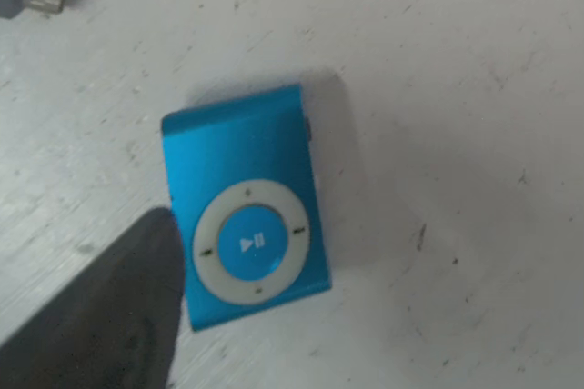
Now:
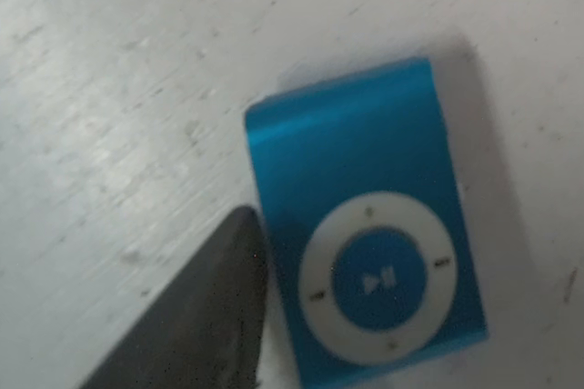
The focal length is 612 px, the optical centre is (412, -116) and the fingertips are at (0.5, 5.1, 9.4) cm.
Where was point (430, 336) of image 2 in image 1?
[288, 284]
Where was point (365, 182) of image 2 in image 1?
[246, 172]
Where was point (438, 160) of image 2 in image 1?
[301, 156]
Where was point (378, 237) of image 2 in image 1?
[253, 211]
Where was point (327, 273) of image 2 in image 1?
[213, 237]
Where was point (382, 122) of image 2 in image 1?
[263, 129]
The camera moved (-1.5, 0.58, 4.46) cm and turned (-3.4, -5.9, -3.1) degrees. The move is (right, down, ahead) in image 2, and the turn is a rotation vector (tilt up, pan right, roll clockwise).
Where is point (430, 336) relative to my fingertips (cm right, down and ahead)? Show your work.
Same point in image 1: (288, 284)
Lens distortion: small
Without the rotation = (288, 284) rotated by (3.4, 5.9, 3.1) degrees = (336, 223)
Disparity in y = 223 - 336 = -113 px
Pixels from centre = 223 - (-116) = 339 px
Depth = (focal length × move down - pixels from centre × move ahead) / disparity = (612 × 0.58 - 339 × 4.46) / (-113) = (354.96 - 1511.94) / (-113) = -1156.98 / (-113) = 10.2 cm
Right of the camera ≈ 0.3 cm
Down from the camera ≈ 7.0 cm
Offset = (right, down, depth) - fingertips = (0.3, 7.0, 10.2) - (0.5, 5.1, 9.4) = (-0.2, 1.9, 0.8) cm
Would closing now pinch that exact spot? no
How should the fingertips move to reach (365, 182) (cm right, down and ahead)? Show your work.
Same point in image 1: (246, 172)
Lens distortion: small, but non-square pixels can throw off triangulation
Depth by eye ≈ 9.3 cm
Right of the camera ≈ -0.7 cm
Down from the camera ≈ 4.2 cm
Offset = (right, down, depth) - fingertips = (-0.7, 4.2, 9.3) - (0.5, 5.1, 9.4) = (-1.2, -0.9, -0.1) cm
Would closing now pinch that exact spot? yes
